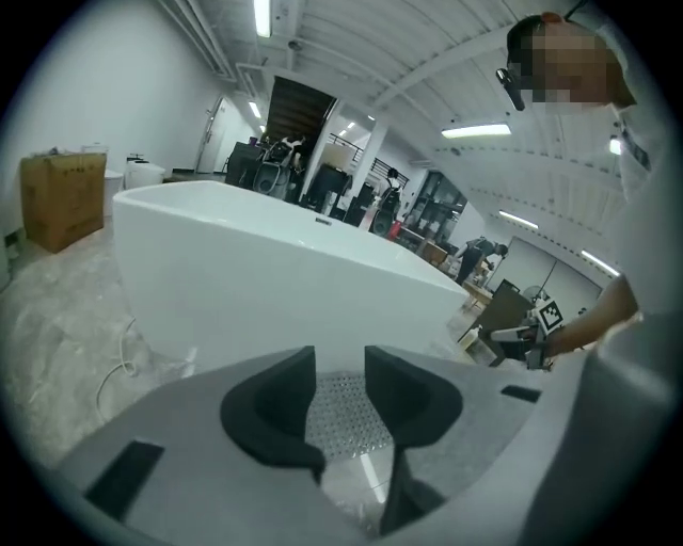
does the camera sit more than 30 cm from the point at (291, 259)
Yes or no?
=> Yes
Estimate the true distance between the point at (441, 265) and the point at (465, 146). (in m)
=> About 3.869 m
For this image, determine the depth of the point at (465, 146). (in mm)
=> About 2241 mm
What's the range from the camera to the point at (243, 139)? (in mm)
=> About 4235 mm
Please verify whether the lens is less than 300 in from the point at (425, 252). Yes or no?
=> Yes
